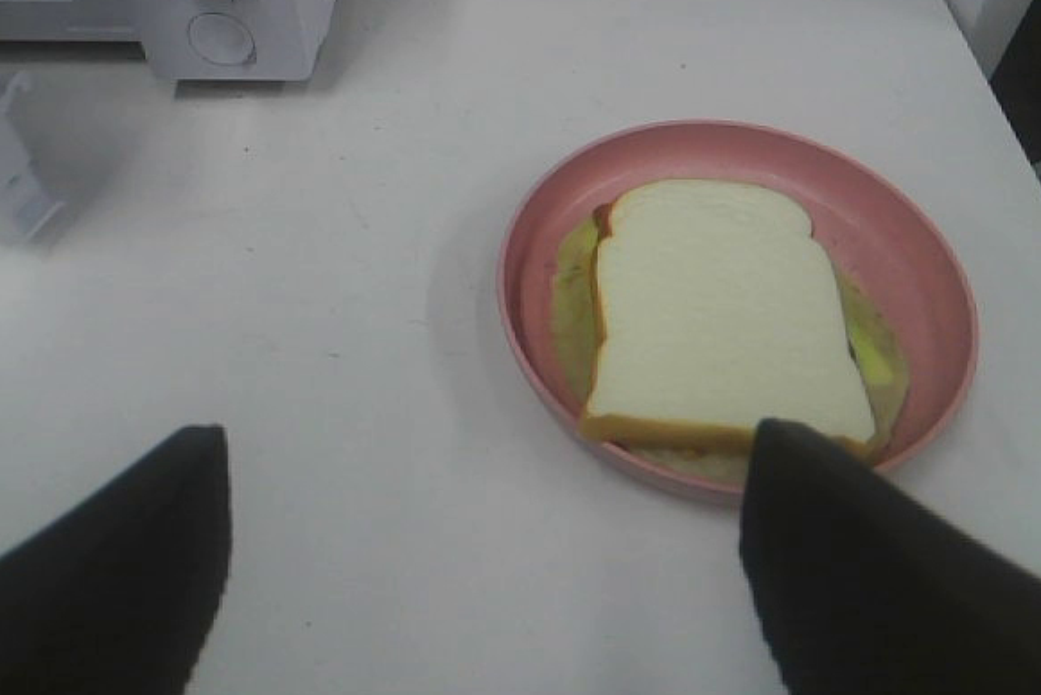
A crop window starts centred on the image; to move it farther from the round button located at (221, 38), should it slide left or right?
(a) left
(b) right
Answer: b
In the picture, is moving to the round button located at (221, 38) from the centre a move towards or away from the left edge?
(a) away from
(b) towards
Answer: b
